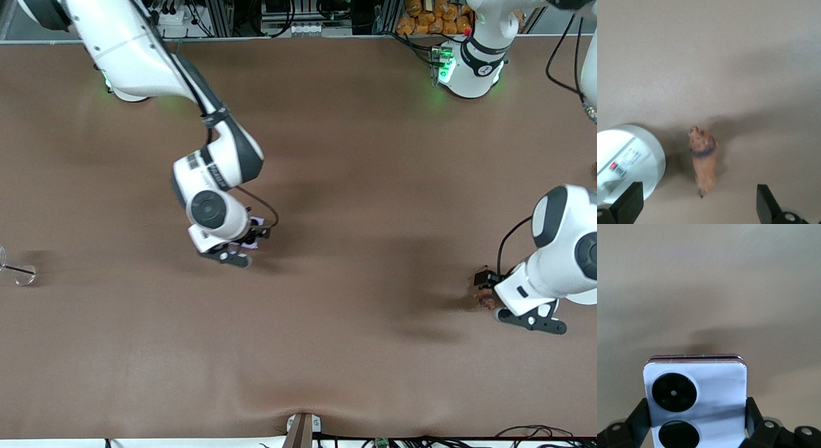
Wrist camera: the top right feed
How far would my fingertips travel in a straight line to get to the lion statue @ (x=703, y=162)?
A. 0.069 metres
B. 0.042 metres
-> A.
